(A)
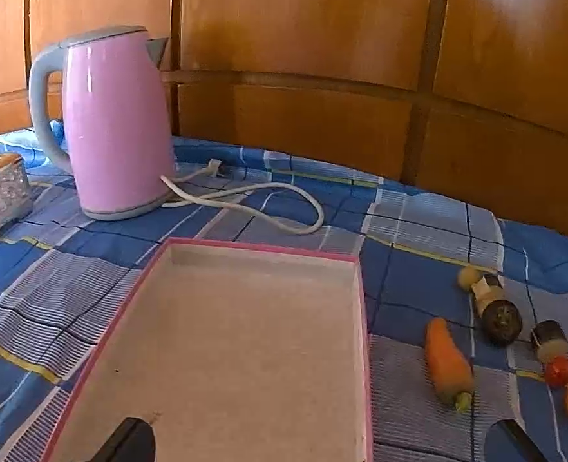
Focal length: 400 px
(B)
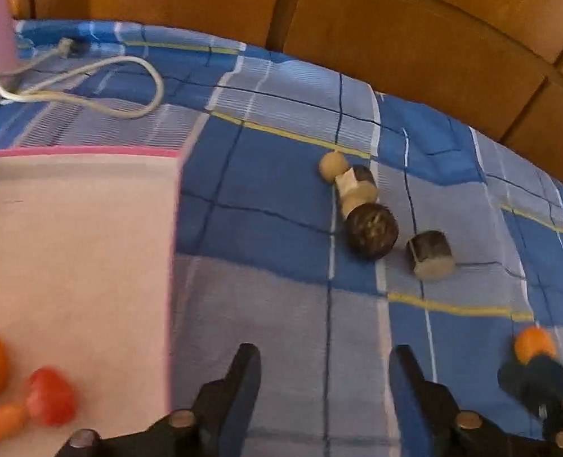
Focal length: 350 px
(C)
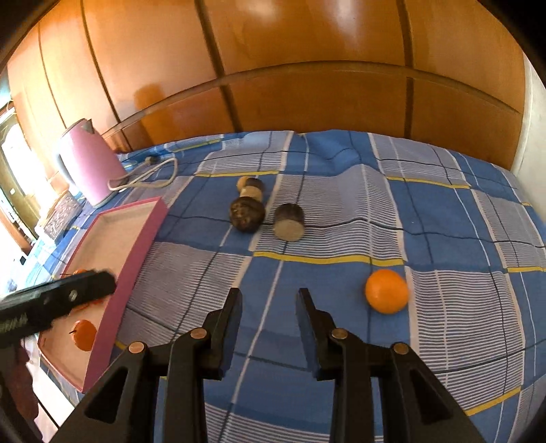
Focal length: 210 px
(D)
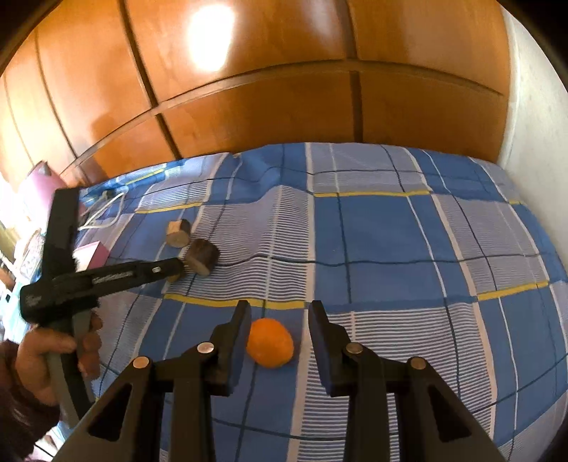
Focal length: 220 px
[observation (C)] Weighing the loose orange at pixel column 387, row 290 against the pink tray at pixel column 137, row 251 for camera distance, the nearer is the loose orange.
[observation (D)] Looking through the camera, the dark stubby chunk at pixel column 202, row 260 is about 8.6in away.
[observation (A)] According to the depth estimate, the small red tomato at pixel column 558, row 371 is 10.6in from the camera.
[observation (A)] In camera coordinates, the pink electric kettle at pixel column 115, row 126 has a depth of 17.4in.
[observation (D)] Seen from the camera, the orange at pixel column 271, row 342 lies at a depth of 5.7in.
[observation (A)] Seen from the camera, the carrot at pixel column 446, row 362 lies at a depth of 10.7in.
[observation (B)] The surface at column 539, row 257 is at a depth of 12.7in.
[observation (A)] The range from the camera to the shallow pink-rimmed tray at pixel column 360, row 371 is 10.0in.
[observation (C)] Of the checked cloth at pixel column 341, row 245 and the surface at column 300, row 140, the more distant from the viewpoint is the surface at column 300, row 140.
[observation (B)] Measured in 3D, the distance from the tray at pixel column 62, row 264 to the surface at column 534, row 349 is 14.0in.
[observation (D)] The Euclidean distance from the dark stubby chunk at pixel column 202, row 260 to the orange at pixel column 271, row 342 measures 4.6in.
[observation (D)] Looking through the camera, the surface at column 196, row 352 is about 2.8in away.
